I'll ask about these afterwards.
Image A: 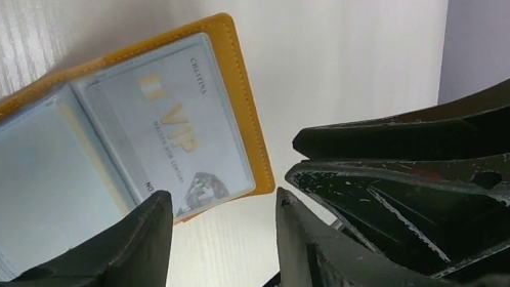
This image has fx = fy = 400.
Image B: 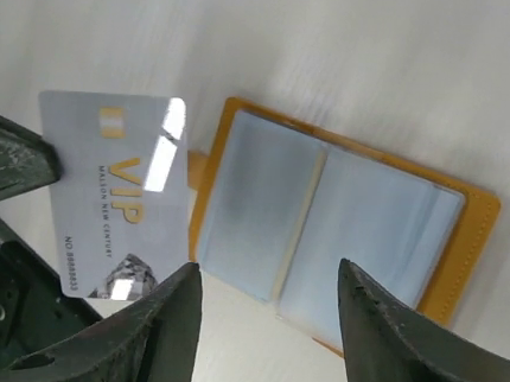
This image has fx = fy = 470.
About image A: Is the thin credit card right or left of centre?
left
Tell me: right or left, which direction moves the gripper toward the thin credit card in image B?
left
